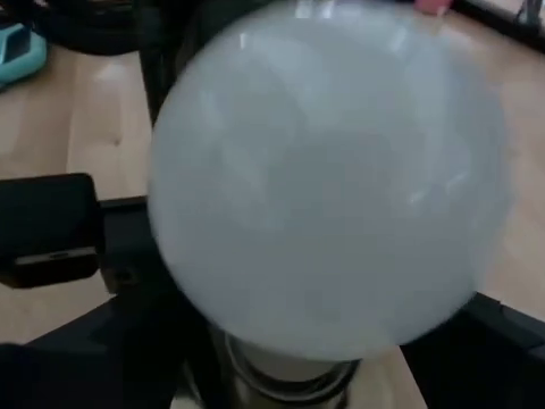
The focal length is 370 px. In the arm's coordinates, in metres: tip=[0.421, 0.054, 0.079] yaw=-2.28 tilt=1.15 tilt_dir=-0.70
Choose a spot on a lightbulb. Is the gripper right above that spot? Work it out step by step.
Lightbulb: pixel (329, 189)
Where the gripper would land: (280, 382)
Gap right in the picture ≈ 0.003 m
Gap up in the picture ≈ -0.022 m (as if seen from straight overhead; perspective puts the point's pixel above the landing spot)
Picture right, in the arm's axes = (cos(yaw), sin(yaw)) = (cos(-2.28), sin(-2.28)) = (-0.651, -0.759)
Picture up, in the arm's axes = (-sin(yaw), cos(yaw)) = (0.759, -0.651)
Move = gap right × picture right + gap up × picture up = 0.003 × (-0.651, -0.759) + (-0.022) × (0.759, -0.651) = (-0.019, 0.012) m
Goal = tip + move = (0.421, 0.054) + (-0.019, 0.012) = (0.402, 0.066) m
Distance to move = √((-0.019)² + 0.012²) = 0.022 m
Lined up (within 0.02 m)? 0.022 ≥ 0.02, so no
